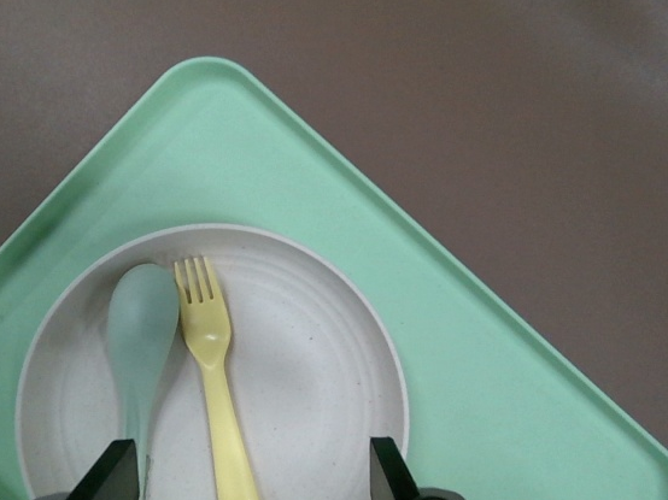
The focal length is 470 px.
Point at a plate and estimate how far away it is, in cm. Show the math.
Position in the image: (312, 365)
Edges: (17, 398), (406, 398)
Span in pixels = 406 − 17 = 389 px
Actual span ≈ 19.5 cm
Distance = focal length × actual span / span in pixels = 470 × 19.5 / 389 = 23.6 cm
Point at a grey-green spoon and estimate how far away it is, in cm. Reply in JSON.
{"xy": [144, 309], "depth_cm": 23.4}
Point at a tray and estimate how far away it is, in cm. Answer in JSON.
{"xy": [514, 431], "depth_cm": 26.2}
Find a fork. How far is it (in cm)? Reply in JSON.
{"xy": [205, 323], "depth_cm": 24.9}
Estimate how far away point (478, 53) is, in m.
0.274
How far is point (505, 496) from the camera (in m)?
0.260
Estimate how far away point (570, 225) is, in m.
0.269
